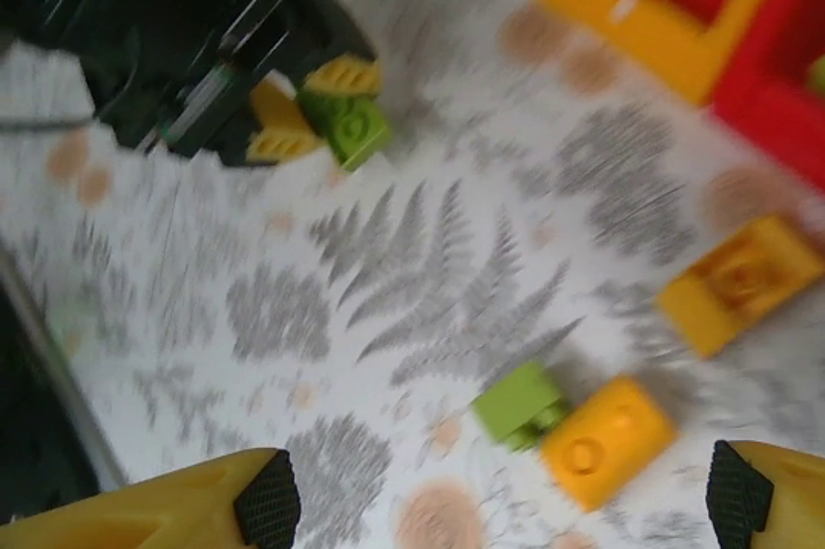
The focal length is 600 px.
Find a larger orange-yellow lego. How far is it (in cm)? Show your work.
Location: (764, 264)
Opposite edges: (678, 327), (802, 237)
Apparent size = sqrt((802 - 678)^2 + (327 - 237)^2) = 153 px
Physical size ≈ 5.9 cm
Depth = focal length * physical size / apparent size = 600 * 5.9 / 153 = 23.1 cm
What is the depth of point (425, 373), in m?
0.281
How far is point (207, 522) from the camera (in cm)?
6.7
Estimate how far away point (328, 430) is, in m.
0.287
